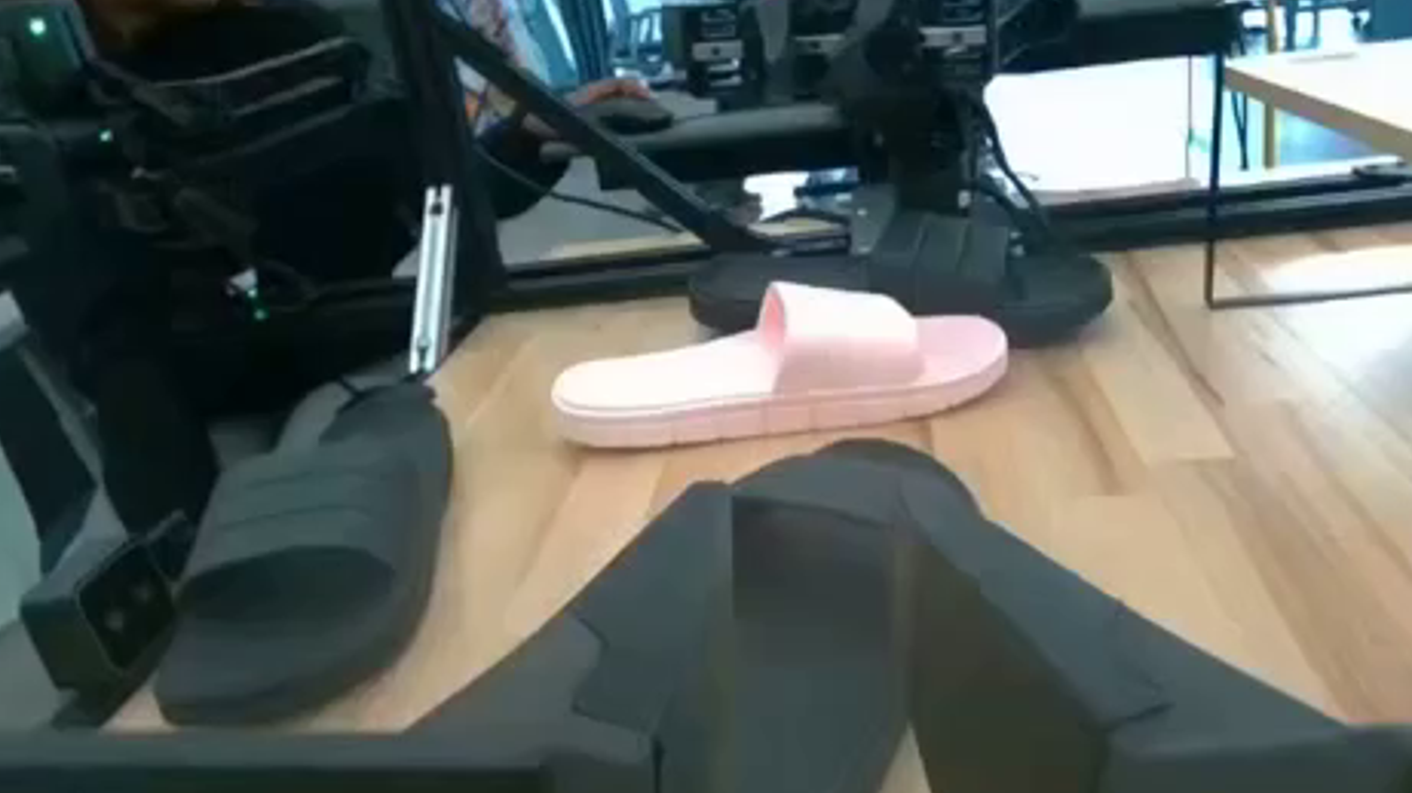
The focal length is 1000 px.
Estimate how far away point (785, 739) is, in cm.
29.2
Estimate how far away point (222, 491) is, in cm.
43.8
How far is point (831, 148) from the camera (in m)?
1.078
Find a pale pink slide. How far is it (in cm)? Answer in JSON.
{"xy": [846, 365], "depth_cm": 52.2}
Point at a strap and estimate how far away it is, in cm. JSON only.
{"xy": [935, 255], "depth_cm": 59.9}
